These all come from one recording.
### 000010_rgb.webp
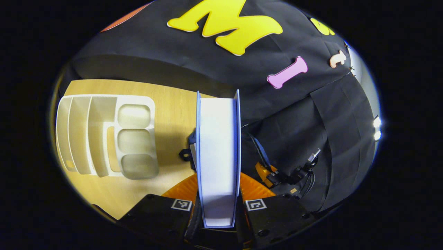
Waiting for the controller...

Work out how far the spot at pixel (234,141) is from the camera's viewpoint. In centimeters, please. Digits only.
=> 10.4
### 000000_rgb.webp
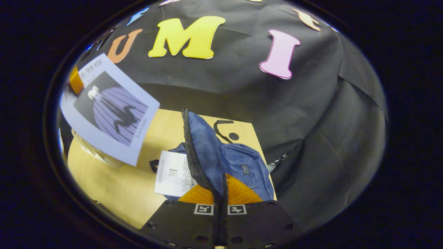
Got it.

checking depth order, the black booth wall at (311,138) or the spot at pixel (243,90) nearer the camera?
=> spot at pixel (243,90)
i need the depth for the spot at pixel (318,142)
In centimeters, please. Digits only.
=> 55.9
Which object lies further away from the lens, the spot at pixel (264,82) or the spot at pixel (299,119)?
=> spot at pixel (299,119)
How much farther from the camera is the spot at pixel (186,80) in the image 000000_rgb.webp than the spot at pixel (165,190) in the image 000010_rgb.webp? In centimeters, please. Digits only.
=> 17.5
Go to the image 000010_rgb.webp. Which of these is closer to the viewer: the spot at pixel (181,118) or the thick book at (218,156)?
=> thick book at (218,156)
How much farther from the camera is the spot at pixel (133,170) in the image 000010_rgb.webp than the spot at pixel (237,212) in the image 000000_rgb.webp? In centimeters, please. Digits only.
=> 11.2
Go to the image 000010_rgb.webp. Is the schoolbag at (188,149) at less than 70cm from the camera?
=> yes
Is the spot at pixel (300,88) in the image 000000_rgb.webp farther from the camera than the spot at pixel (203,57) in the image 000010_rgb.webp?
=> yes
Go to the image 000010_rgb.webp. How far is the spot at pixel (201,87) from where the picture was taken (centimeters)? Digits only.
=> 53.8
